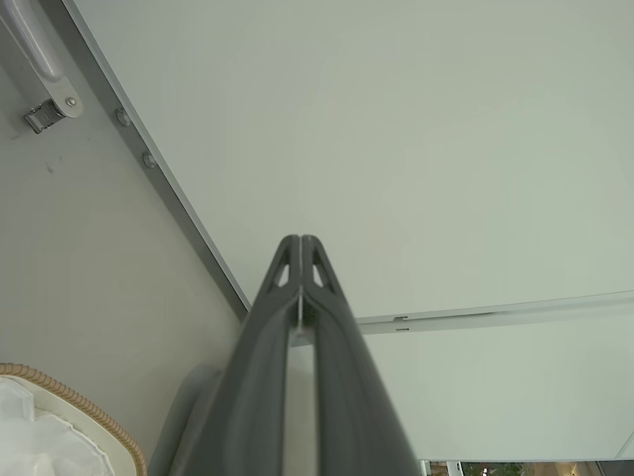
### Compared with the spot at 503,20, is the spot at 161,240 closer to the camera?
No.

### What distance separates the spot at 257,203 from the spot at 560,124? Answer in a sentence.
In the real scene, the spot at 257,203 and the spot at 560,124 are separated by 21.6in, point to point.

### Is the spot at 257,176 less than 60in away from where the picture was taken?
Yes.

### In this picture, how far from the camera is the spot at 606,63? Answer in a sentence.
Seen from the camera, the spot at 606,63 lies at a depth of 18.0in.

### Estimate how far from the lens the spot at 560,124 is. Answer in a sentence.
In this image, the depth of the spot at 560,124 is roughly 20.5in.

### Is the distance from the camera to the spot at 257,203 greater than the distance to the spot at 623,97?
Yes.

